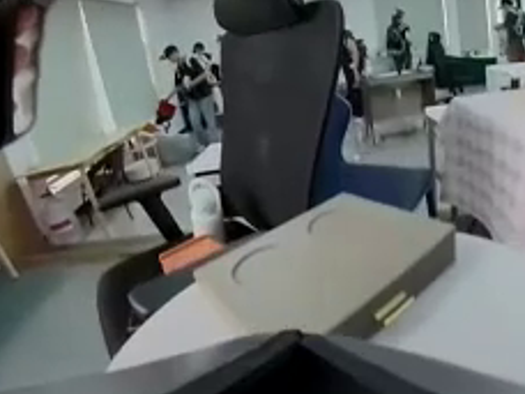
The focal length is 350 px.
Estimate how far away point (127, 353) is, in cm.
32.9
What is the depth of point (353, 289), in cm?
30.4
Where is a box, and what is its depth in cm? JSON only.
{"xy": [325, 263], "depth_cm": 35.0}
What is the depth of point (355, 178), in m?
1.238
